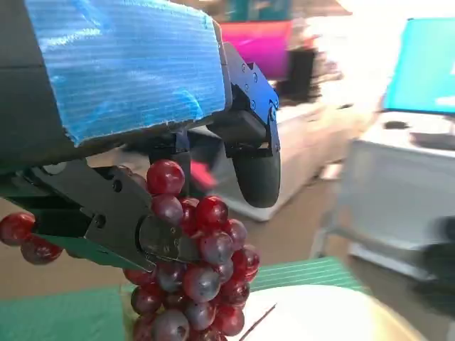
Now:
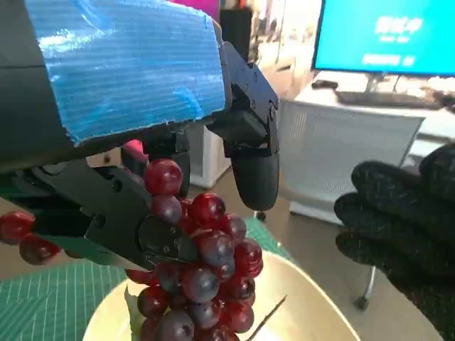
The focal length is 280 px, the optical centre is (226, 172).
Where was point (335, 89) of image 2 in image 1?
[409, 131]
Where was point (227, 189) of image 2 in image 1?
[283, 222]
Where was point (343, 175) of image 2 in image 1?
[417, 221]
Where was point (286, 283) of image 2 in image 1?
[375, 327]
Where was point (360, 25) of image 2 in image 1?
[440, 66]
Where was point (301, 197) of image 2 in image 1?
[367, 240]
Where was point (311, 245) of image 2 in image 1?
[373, 295]
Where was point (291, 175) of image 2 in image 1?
[357, 215]
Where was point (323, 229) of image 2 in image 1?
[386, 278]
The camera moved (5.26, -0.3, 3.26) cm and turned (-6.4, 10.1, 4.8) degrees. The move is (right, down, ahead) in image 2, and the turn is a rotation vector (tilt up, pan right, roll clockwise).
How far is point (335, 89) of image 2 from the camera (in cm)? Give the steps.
Same point in image 1: (409, 131)
Lens distortion: small
Corrected for the turn = (409, 131) rotated by (6.4, -10.1, -4.8) degrees = (344, 91)
Disparity in x = 344 - 335 = 9 px, too small to triangulate
Depth ≈ 126.8 cm
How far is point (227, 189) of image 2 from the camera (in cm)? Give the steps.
Same point in image 1: (283, 222)
Lens distortion: small
Corrected for the turn = (283, 222) rotated by (6.4, -10.1, -4.8) degrees = (235, 187)
Disparity in x = 235 - 227 = 8 px, too small to triangulate
Depth ≈ 203.6 cm
